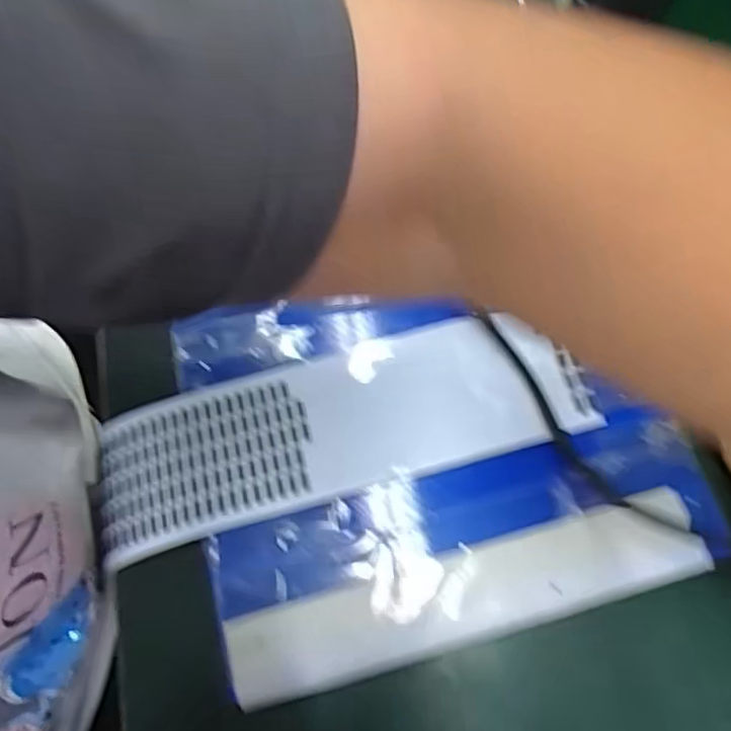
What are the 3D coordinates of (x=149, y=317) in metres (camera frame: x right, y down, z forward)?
(-0.060, -0.013, 0.171)

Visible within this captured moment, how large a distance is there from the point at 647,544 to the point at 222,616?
173 mm

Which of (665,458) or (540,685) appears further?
(665,458)

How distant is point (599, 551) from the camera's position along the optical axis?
0.246 metres

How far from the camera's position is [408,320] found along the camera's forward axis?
0.292 metres

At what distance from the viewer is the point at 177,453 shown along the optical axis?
27.3 cm

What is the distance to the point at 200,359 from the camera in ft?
0.966

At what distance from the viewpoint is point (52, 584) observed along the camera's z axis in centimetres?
23.9

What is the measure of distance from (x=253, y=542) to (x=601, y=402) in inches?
6.36

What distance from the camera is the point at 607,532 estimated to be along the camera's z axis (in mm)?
248

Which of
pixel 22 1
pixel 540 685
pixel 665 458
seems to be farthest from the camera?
pixel 665 458

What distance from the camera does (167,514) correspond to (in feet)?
0.863

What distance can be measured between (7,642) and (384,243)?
200 mm

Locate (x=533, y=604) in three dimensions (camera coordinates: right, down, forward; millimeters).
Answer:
(66, 94, 242)

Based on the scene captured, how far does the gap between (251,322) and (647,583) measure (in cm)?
20.5

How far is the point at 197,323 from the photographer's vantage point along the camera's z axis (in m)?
0.305

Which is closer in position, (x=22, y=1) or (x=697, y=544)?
(x=22, y=1)

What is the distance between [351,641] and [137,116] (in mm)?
202

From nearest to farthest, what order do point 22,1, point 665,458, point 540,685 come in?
1. point 22,1
2. point 540,685
3. point 665,458

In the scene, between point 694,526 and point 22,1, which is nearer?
point 22,1

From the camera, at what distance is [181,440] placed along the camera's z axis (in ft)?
0.904

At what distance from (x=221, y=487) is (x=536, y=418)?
0.460ft

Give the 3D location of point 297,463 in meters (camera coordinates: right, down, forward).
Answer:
(-0.030, 0.042, 0.266)
